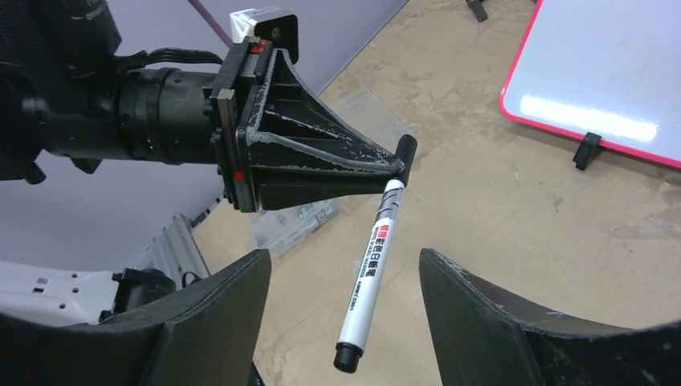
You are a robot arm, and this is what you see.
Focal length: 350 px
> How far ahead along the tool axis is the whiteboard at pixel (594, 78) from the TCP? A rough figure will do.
0.23 meters
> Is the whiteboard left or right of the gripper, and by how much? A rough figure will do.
right 0.24 meters
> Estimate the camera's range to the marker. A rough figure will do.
0.13 meters
